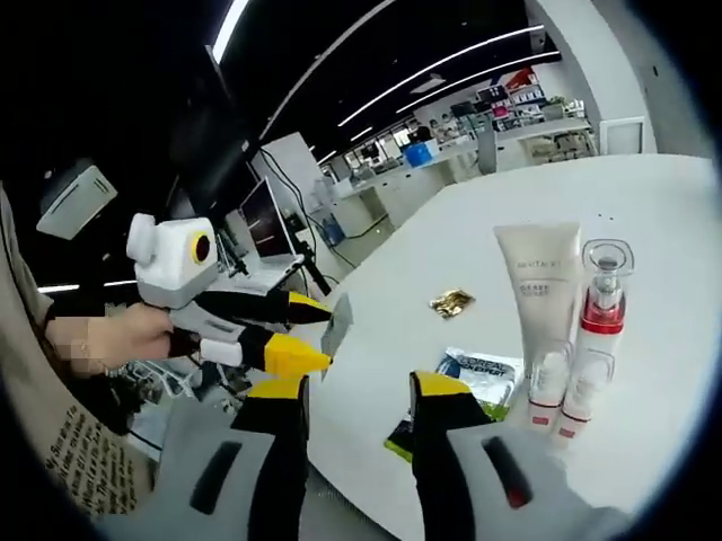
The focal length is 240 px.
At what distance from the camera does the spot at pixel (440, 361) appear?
roughly 11.5in
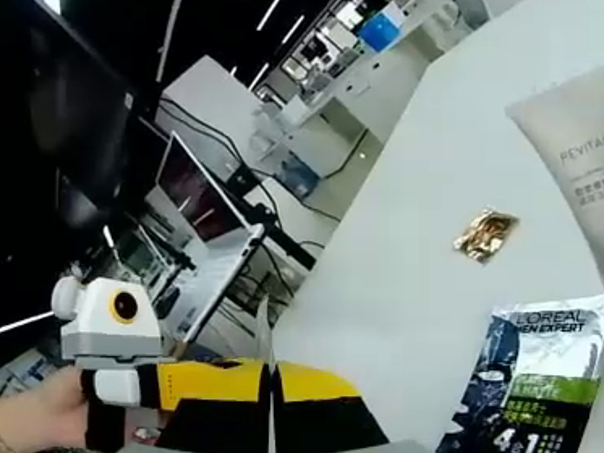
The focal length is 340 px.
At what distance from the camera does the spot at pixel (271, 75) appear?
roughly 198.6in
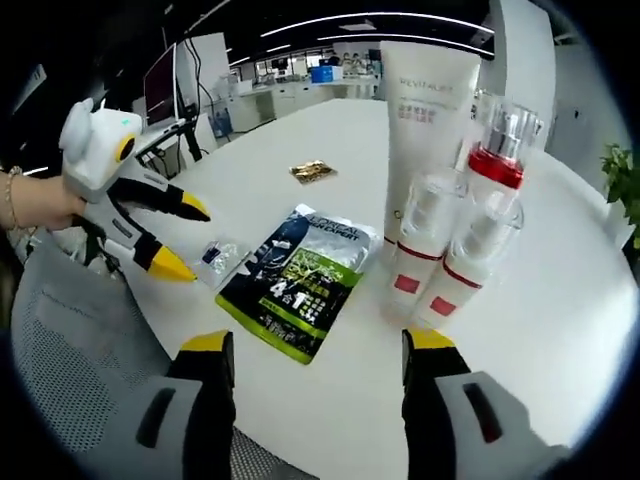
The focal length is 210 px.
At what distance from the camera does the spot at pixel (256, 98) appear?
roughly 115.3in
